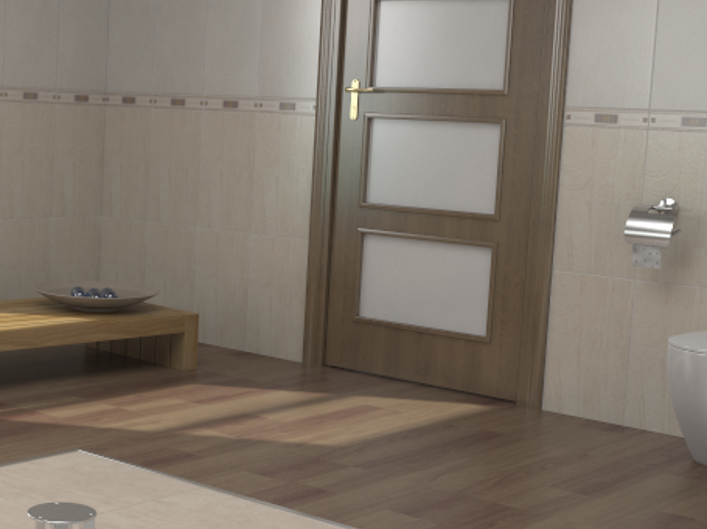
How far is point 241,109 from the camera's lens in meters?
5.75

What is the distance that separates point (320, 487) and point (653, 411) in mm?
1485

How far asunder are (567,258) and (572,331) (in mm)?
254

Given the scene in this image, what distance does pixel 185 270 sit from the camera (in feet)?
19.6

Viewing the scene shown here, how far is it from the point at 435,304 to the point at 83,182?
6.02 ft

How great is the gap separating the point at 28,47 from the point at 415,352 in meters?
2.12

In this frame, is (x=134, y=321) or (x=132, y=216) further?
(x=132, y=216)

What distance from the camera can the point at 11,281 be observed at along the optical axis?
5874 millimetres

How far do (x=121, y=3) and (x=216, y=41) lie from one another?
604mm

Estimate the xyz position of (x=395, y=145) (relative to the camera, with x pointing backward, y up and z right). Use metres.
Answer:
(-5.35, 0.46, 0.16)

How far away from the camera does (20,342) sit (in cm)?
470

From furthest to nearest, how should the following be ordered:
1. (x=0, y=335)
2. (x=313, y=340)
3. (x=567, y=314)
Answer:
(x=313, y=340), (x=567, y=314), (x=0, y=335)

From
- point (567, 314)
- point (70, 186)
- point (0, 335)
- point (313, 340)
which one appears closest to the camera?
point (0, 335)

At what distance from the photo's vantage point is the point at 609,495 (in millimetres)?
3907

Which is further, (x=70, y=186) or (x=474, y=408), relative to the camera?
(x=70, y=186)

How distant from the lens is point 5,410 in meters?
4.41

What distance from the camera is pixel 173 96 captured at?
19.6ft

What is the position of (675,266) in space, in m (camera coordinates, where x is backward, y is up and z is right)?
(-4.70, -0.01, 1.05)

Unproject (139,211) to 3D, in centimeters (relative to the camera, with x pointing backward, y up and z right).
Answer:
(-613, 24, -96)

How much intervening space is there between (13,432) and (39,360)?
47.3 inches

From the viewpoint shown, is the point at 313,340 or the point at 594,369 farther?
the point at 313,340

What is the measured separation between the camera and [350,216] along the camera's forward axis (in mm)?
5470

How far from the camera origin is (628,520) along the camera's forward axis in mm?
3674
